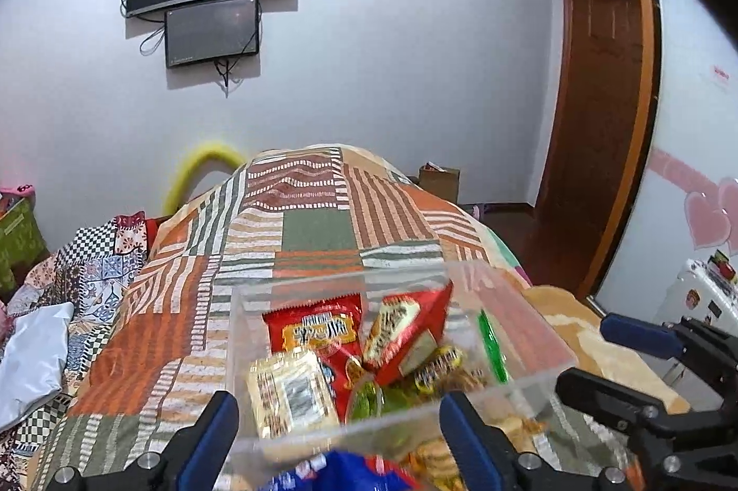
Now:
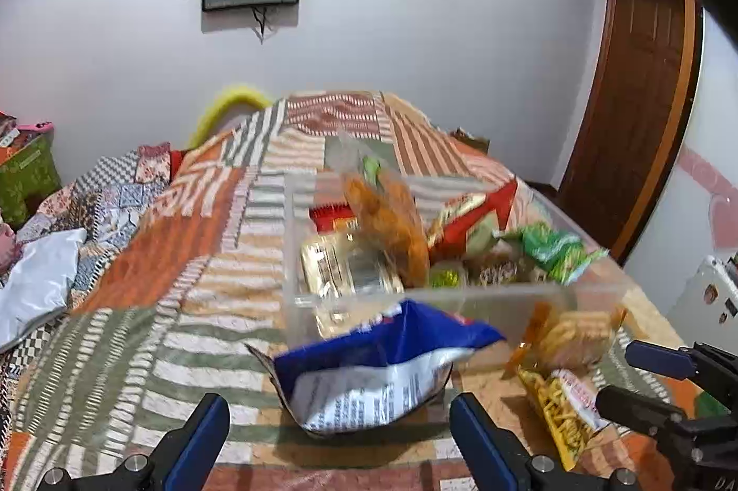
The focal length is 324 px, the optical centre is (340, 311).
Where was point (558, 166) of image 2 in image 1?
[532, 179]
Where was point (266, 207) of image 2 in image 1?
[228, 302]
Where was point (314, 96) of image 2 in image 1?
[274, 163]
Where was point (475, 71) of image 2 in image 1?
[439, 100]
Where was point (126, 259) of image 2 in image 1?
[110, 356]
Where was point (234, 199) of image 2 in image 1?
[199, 294]
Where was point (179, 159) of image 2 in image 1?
[154, 229]
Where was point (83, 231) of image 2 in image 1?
[70, 305]
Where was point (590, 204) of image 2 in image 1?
[567, 216]
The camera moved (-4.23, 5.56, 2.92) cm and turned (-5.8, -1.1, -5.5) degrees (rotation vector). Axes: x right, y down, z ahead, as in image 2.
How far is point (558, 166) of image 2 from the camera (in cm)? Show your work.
Same point in image 1: (532, 179)
Lens distortion: too large to triangulate
Depth ~ 179.5 cm
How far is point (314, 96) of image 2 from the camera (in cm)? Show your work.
Same point in image 1: (274, 163)
Lens distortion: too large to triangulate
Depth ~ 54.9 cm
